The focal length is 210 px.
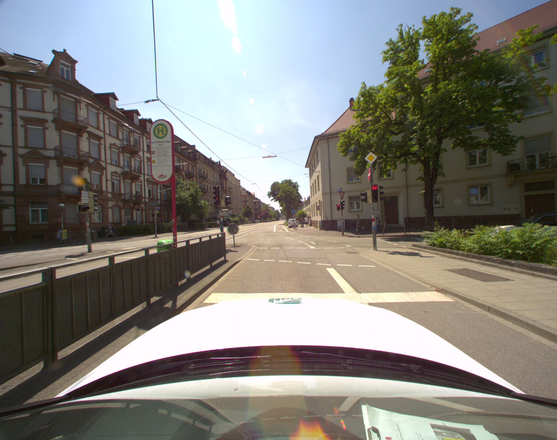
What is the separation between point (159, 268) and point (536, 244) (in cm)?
901

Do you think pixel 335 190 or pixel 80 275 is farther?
pixel 335 190

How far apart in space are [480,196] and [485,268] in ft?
52.0

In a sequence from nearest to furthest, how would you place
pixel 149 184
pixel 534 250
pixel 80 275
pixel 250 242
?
pixel 80 275 < pixel 534 250 < pixel 250 242 < pixel 149 184

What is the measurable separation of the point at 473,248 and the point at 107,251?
1682 cm

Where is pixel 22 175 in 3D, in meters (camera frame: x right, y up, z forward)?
(-24.79, 4.09, 19.91)

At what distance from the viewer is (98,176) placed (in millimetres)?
24604

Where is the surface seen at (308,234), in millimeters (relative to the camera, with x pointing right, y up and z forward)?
(2538, -1573, 20522)

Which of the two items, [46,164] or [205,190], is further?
[205,190]

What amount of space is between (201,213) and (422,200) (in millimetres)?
32840

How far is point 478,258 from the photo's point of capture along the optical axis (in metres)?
6.28

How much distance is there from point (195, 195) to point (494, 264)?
38445 millimetres

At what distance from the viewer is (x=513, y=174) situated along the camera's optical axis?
14967 millimetres

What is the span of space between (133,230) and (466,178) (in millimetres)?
35397

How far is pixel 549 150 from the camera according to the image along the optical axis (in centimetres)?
1447

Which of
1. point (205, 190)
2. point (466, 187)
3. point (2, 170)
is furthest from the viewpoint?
point (205, 190)

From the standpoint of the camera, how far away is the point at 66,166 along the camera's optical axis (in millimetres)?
21501

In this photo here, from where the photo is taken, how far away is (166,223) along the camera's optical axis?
3609 centimetres

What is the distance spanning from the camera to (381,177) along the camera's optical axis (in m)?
21.0

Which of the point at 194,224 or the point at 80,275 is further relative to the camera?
the point at 194,224

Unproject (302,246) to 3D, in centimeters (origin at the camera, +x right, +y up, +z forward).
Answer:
(112, -153, 1180)

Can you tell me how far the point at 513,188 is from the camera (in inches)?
614

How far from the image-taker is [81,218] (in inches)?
882
